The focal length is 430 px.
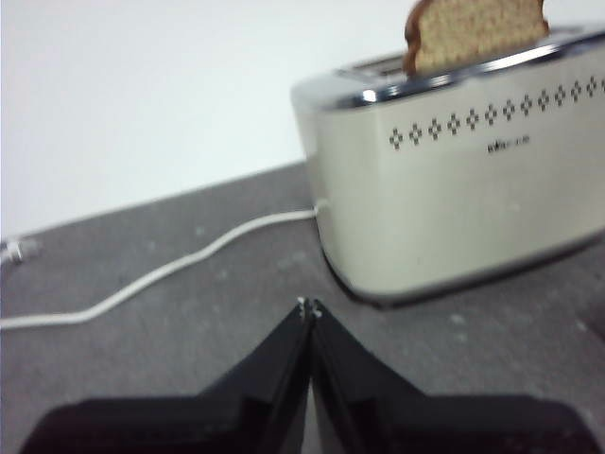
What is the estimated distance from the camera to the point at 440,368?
0.29m

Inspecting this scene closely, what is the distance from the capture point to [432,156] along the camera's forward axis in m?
0.29

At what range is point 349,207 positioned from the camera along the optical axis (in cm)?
31.3

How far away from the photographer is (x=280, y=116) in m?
0.76

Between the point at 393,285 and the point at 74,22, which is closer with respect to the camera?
the point at 393,285

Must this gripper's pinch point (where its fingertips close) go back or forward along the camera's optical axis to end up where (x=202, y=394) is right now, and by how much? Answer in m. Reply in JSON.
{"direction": "back", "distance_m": 0.051}

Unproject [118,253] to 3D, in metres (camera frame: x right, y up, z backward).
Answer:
(-0.251, -0.035, -0.566)

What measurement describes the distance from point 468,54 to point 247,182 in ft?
1.54

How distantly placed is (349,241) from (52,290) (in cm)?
38.3

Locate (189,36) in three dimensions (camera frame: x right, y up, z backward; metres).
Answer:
(-0.186, 0.296, -0.668)

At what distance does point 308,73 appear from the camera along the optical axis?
736mm

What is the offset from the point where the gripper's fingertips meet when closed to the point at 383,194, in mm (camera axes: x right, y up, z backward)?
(51, 50, -163)

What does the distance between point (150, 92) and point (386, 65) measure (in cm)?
45.2

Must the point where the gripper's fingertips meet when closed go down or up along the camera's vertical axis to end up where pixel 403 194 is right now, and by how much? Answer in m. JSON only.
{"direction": "up", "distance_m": 0.050}

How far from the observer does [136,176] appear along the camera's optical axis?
0.73 meters

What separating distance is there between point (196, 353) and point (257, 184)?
383mm

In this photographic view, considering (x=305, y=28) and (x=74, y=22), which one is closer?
(x=74, y=22)

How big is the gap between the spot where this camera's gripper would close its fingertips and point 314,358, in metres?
0.02

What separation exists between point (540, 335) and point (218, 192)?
0.52 m

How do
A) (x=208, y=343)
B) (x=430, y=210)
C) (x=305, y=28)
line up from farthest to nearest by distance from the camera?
(x=305, y=28)
(x=208, y=343)
(x=430, y=210)

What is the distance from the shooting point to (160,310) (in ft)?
1.38

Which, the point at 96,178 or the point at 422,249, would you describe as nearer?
the point at 422,249

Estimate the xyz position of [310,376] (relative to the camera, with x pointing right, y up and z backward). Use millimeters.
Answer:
(0, -42, -121)

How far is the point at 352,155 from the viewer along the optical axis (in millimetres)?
289

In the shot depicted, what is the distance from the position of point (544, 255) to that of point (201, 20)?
58.4 cm

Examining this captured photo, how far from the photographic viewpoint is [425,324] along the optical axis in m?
0.33

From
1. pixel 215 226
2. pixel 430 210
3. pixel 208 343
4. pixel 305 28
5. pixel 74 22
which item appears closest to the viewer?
pixel 430 210
